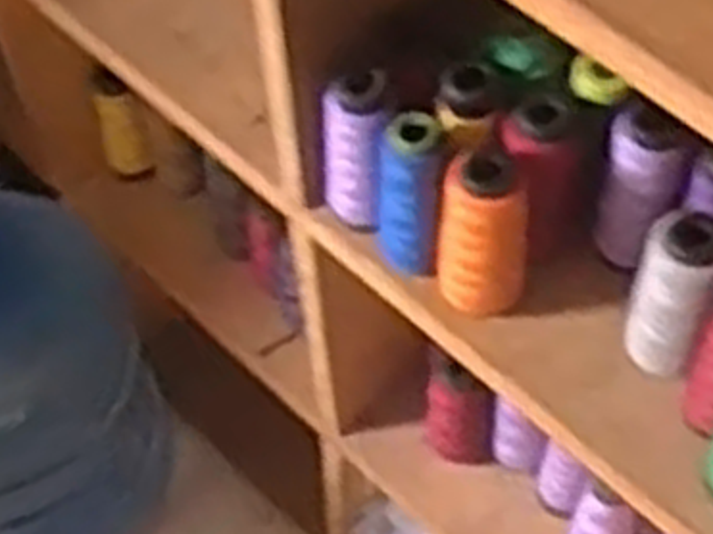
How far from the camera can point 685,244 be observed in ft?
2.48

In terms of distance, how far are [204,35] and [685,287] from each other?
370 mm

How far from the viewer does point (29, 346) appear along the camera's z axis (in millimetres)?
1203

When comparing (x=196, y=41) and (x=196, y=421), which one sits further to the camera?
(x=196, y=421)

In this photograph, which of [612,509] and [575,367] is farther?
[612,509]

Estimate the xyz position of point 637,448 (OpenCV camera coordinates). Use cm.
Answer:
(15.4, 9.9, 83.6)

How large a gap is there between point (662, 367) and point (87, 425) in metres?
0.59

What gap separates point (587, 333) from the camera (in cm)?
84.9

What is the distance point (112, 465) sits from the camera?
132.4 centimetres

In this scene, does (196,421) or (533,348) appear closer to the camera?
(533,348)

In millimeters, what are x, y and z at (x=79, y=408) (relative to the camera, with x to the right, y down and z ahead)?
(-229, 117, 1253)

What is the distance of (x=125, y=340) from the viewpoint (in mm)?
1321

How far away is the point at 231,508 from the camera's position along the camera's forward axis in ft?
4.97

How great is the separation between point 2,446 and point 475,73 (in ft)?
1.86

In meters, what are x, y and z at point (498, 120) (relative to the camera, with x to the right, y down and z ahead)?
(0.074, -0.077, 0.799)

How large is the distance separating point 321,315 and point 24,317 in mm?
290

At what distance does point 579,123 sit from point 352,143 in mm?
124

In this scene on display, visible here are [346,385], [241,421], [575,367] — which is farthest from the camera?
[241,421]

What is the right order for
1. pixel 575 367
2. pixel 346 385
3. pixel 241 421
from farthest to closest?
1. pixel 241 421
2. pixel 346 385
3. pixel 575 367

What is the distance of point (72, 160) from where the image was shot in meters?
1.28

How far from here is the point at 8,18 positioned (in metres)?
1.13

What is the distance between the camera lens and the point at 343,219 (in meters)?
0.89

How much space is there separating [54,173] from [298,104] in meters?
0.52
